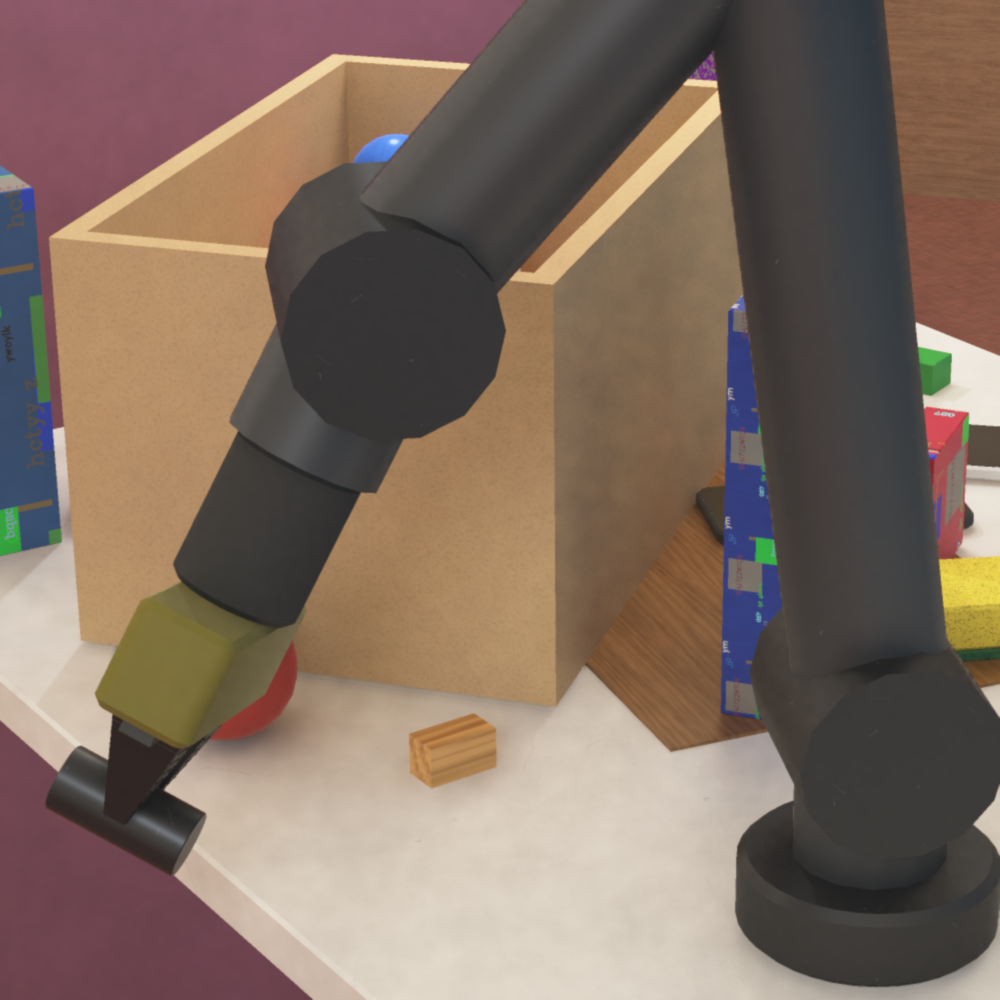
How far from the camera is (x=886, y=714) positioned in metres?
1.13

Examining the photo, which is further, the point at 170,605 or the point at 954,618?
the point at 954,618

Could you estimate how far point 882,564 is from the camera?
3.676 feet

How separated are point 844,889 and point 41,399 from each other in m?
0.60

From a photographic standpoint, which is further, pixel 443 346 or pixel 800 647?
pixel 800 647

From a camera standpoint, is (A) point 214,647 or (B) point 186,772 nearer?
(A) point 214,647

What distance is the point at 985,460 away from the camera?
1674mm

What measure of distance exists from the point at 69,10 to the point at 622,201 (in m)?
0.67

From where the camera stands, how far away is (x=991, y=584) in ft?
4.79

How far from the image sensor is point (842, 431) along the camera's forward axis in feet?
3.60

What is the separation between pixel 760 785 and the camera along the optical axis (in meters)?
1.33

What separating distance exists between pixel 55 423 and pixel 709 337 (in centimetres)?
63.1

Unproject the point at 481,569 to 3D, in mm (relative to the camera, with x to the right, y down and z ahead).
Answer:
(-9, 34, 1391)

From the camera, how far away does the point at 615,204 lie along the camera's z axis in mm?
1436

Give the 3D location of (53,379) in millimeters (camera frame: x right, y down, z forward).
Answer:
(-324, -87, 2062)

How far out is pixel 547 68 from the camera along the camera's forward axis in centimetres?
104.5

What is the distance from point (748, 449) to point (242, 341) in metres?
0.25
